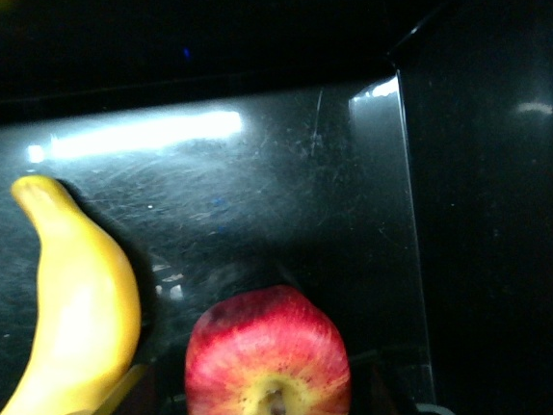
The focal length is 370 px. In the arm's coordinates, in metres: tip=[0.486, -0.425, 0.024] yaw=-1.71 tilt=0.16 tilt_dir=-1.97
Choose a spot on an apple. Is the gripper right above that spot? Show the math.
Apple: at (268, 374)
Spot straight below the gripper: (265, 371)
Offset right in the picture ≈ -0.001 m
Offset up in the picture ≈ 0.016 m
Picture right, in the arm's axes = (cos(yaw), sin(yaw)) = (cos(-1.71), sin(-1.71)) = (-0.139, -0.990)
Picture up, in the arm's axes = (-sin(yaw), cos(yaw)) = (0.990, -0.139)
Move = offset right * picture right + offset up * picture up = -0.001 * (-0.139, -0.990) + 0.016 * (0.990, -0.139) = (0.016, -0.001) m
New position = tip + move = (0.486, -0.425) + (0.016, -0.001) = (0.502, -0.426) m
Length of the move = sqrt(0.016^2 + (-0.001)^2) = 0.016 m
Lined up (within 0.02 m)? 0.016 < 0.02, so yes
